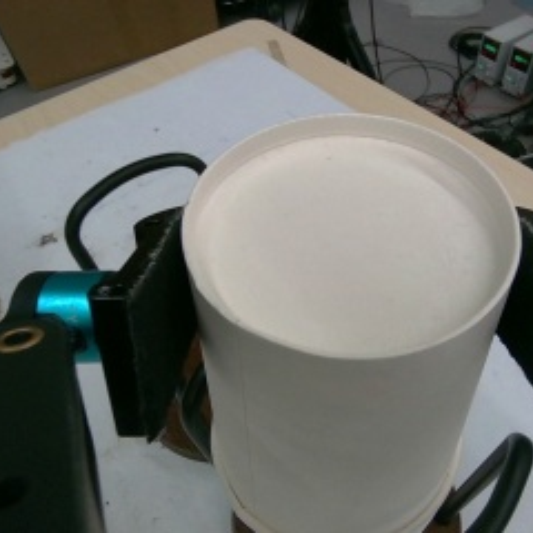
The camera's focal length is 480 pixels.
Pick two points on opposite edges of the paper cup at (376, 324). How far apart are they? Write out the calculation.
Real span: about 5.0 cm
Opposite edges: (200, 324), (494, 324)
Span in the image = 494 - 200 = 294 px
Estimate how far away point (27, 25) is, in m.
1.59
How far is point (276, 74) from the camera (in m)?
0.49
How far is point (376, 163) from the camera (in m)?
0.10
